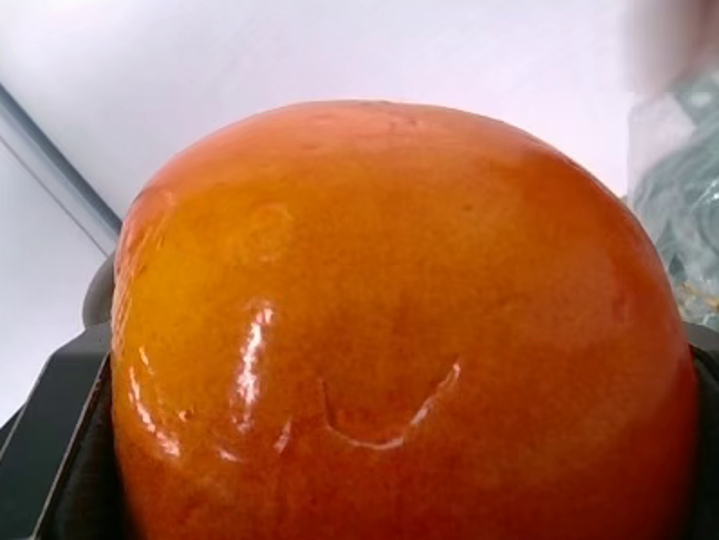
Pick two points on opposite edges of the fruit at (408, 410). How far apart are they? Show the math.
Physical span ≈ 5.6 cm
Edges: (114, 410), (694, 410)
Apparent span = 694 − 114 = 580 px
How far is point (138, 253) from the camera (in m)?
0.072
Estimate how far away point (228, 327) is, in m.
0.062
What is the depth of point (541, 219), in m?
0.067
